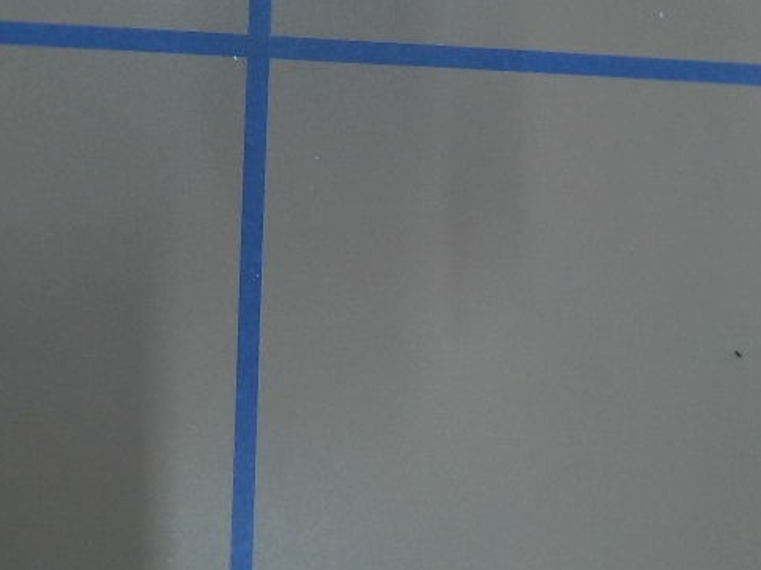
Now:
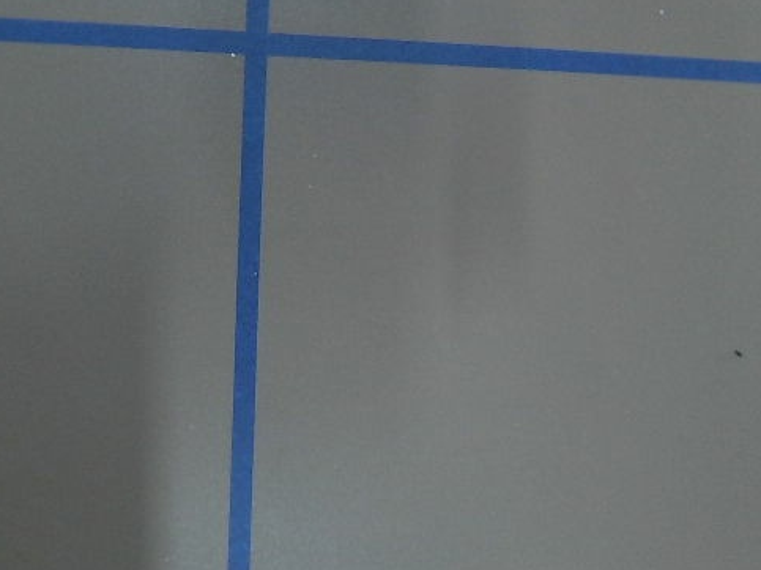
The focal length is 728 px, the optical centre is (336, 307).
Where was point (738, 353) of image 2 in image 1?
[737, 353]
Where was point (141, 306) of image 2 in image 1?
[143, 307]
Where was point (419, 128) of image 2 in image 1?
[420, 130]
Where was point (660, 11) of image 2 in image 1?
[660, 14]
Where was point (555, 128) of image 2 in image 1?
[555, 130]
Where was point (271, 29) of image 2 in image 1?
[273, 32]
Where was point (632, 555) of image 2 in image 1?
[633, 555]
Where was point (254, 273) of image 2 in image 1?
[256, 274]
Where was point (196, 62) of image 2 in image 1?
[198, 65]
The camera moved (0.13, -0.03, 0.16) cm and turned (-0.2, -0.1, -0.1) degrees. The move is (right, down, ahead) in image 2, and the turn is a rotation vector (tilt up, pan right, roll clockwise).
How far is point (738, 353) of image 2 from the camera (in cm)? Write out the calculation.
In image 1: (737, 353)
Lens distortion: small
Without the rotation = (737, 353) rotated by (0.2, 0.1, 0.1) degrees = (738, 351)
Parallax in y = 351 - 353 = -2 px, too small to triangulate
Depth: about 34.4 cm
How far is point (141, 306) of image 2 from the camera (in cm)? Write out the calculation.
In image 1: (143, 307)
Lens distortion: small
Without the rotation = (143, 307) rotated by (0.2, 0.1, 0.1) degrees = (144, 304)
Parallax in x = 144 - 141 = 3 px, too small to triangulate
Depth: about 32.3 cm
